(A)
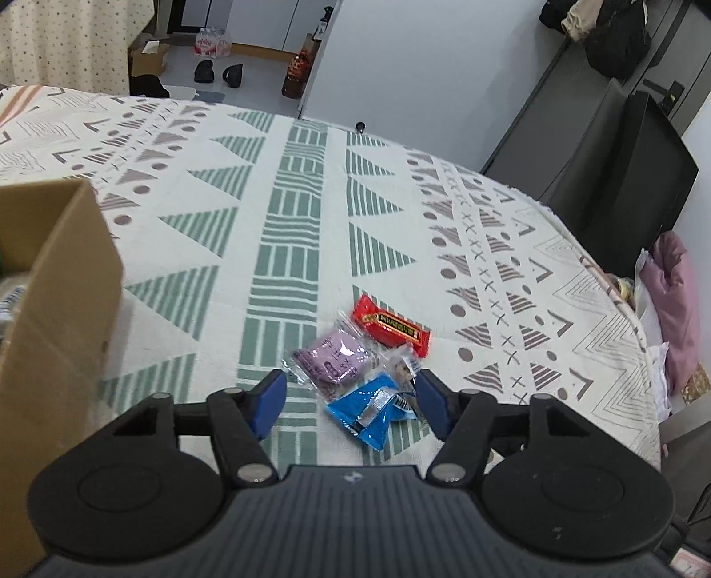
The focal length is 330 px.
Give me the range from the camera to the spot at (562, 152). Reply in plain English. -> Estimated at 37.5 inches.
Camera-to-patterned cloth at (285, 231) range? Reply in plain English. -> Depth: 11.6 inches.
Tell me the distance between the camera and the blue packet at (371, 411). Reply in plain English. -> It's 7.5 inches away.
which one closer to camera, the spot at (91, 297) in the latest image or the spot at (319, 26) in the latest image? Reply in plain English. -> It looks like the spot at (91, 297) in the latest image is nearer.
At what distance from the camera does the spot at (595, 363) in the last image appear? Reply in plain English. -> Around 12.5 inches.
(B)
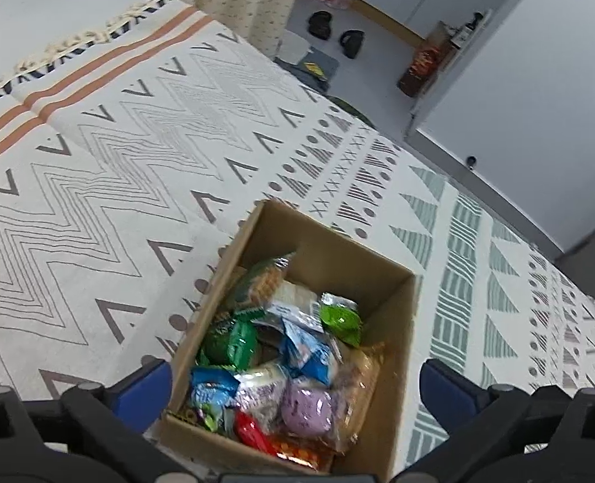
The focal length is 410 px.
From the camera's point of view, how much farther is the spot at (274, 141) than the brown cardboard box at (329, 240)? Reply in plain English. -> It's 8.1 inches farther away.
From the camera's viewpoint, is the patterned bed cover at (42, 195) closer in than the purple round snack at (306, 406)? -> No.
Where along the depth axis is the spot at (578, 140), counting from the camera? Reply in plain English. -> Approximately 49.9 inches.
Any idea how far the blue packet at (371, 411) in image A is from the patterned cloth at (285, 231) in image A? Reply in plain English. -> It comes to 7.1 inches.
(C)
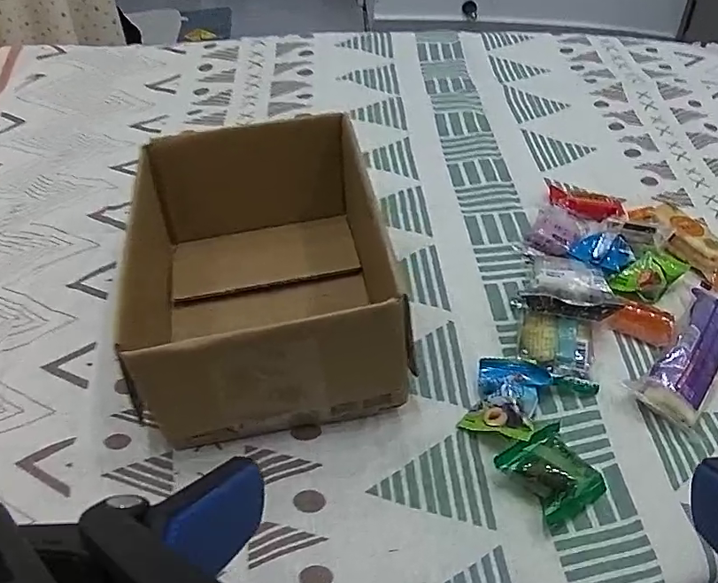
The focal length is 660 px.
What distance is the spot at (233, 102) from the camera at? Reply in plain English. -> The camera is 26.7 inches from the spot at (233, 102).
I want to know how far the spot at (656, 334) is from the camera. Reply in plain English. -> Its depth is about 16.6 inches.
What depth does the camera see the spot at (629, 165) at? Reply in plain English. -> I'd estimate 23.0 inches.
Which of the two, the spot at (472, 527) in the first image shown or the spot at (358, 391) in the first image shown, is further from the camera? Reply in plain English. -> Probably the spot at (358, 391) in the first image shown.
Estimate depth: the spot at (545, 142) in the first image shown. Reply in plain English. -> 41.0 inches, roughly.
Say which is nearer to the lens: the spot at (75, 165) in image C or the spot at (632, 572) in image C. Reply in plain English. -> Closer: the spot at (632, 572) in image C
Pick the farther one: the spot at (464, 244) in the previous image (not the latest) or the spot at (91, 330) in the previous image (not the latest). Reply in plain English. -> I'd go with the spot at (464, 244) in the previous image (not the latest).
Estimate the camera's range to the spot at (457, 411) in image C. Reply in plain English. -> Approximately 15.7 inches.
